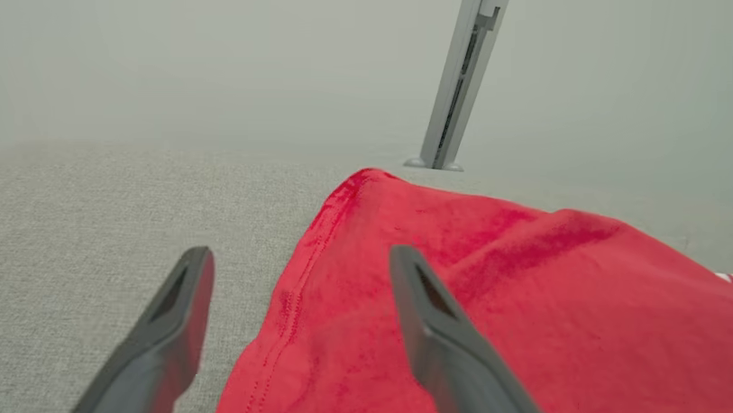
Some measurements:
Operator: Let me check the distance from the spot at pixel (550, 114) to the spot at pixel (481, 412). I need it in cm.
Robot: 84.7 cm
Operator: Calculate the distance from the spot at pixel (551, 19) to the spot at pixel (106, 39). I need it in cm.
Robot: 71.7 cm
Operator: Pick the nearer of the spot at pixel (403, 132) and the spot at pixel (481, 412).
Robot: the spot at pixel (481, 412)
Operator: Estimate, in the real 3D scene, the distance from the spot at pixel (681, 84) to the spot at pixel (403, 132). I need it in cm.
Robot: 48.7 cm
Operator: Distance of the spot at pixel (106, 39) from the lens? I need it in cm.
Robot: 67.5 cm
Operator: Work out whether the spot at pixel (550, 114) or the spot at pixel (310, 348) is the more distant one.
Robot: the spot at pixel (550, 114)
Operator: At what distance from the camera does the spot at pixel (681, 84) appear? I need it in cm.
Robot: 82.7 cm
